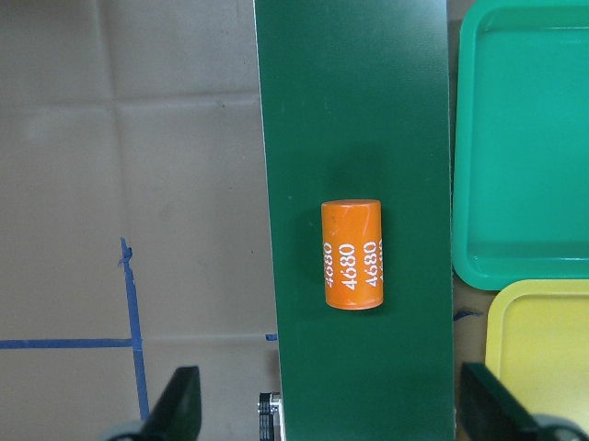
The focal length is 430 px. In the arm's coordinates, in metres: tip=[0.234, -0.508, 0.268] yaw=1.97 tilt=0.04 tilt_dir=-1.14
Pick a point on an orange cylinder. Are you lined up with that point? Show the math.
Orange cylinder: at (351, 220)
Going straight down, the gripper lands at: (320, 268)
Error right in the image: about 0.023 m
Error up in the image: about 0.042 m
Image right, in the arm's axes = (cos(yaw), sin(yaw)) = (cos(1.97), sin(1.97)) = (-0.389, 0.921)
Image up, in the arm's axes = (-sin(yaw), cos(yaw)) = (-0.921, -0.389)
Move = error right * image right + error up * image up = 0.023 * (-0.389, 0.921) + 0.042 * (-0.921, -0.389) = (-0.048, 0.005) m
Goal = tip + move = (0.234, -0.508) + (-0.048, 0.005) = (0.186, -0.503) m
Length of the move = sqrt((-0.048)^2 + 0.005^2) = 0.048 m
Lined up (within 0.02 m)? 0.048 >= 0.02, so no
